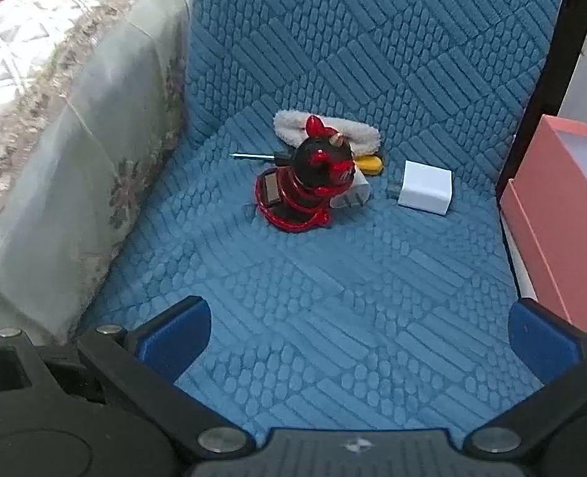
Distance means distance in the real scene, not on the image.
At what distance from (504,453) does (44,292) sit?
0.965 ft

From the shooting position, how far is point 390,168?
1.638 feet

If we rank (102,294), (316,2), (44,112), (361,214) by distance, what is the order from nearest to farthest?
(44,112), (102,294), (316,2), (361,214)

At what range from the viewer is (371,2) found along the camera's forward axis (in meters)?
0.39

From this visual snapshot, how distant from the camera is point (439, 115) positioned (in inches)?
17.77

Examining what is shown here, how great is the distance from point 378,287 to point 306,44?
0.24 meters

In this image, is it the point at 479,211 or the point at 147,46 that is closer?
the point at 147,46

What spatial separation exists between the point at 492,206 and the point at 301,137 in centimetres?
22.6

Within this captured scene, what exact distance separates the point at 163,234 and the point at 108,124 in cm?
11.0

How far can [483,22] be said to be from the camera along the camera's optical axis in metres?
0.38

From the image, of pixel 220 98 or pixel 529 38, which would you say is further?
pixel 220 98

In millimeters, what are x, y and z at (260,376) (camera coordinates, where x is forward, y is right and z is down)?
(323, -25, 98)

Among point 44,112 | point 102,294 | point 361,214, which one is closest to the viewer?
point 44,112

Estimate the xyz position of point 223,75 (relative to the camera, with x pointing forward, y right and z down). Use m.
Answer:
(0.456, -0.075, -0.165)

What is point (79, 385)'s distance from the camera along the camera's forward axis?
92mm

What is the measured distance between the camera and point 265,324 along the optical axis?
35.7 cm

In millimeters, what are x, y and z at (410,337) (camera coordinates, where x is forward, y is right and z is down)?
(356, 91, 80)

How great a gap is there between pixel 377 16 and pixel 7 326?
396 millimetres

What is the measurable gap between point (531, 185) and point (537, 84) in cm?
10.7

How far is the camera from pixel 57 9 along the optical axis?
34.8 cm

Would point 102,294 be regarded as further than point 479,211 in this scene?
No

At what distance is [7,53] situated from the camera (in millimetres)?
292

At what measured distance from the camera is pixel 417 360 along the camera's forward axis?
0.34m
